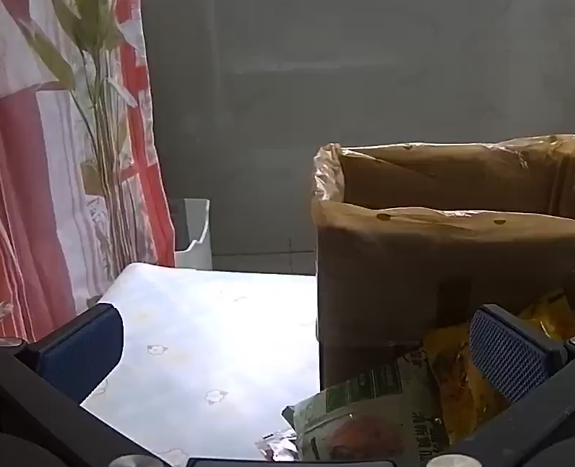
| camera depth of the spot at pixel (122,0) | 82 centimetres |
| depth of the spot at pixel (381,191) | 59 centimetres |
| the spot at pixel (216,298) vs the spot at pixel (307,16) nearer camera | The spot at pixel (216,298) |
